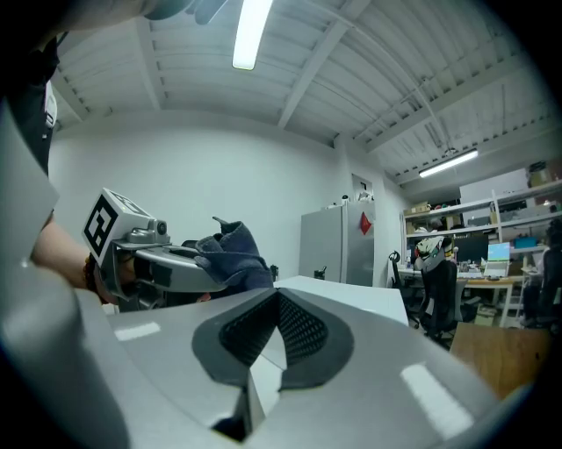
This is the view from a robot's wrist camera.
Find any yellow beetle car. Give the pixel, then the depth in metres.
Can't see any yellow beetle car
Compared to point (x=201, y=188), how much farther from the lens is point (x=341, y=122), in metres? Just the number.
0.389
